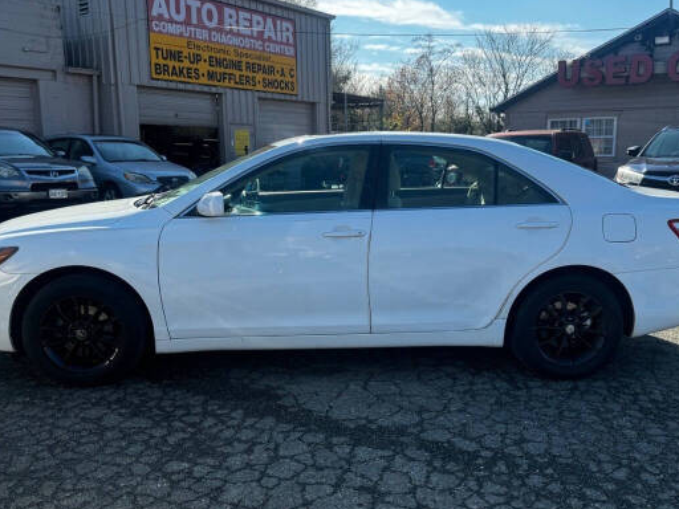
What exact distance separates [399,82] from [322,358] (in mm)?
42173

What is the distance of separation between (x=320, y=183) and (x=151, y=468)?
1927mm

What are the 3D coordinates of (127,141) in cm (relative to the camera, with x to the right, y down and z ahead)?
(-418, -224, 1289)

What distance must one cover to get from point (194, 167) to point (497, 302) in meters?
15.3

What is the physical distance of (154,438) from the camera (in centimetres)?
331

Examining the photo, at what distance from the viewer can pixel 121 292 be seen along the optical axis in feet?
12.7

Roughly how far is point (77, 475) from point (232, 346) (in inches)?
47.7

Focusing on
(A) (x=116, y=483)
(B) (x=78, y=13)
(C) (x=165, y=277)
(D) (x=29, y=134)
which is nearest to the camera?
(A) (x=116, y=483)

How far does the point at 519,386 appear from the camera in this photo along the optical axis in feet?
13.0

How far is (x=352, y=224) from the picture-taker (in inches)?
152

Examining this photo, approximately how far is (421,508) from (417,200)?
1915 millimetres

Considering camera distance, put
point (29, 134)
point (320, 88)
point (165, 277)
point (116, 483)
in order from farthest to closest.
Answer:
point (320, 88), point (29, 134), point (165, 277), point (116, 483)

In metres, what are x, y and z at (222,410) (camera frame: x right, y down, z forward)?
(-0.66, 0.88, 3.63)

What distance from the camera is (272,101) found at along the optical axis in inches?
773

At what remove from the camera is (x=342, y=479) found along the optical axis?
9.48 feet

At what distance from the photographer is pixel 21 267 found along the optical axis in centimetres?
383

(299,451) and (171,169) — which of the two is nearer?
(299,451)

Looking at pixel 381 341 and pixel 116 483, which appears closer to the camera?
pixel 116 483

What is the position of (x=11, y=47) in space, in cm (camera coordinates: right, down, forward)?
(-707, -447, 1409)

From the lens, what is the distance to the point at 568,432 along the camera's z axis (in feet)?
11.0

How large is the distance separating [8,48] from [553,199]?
45.1ft

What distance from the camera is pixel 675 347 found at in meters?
4.72
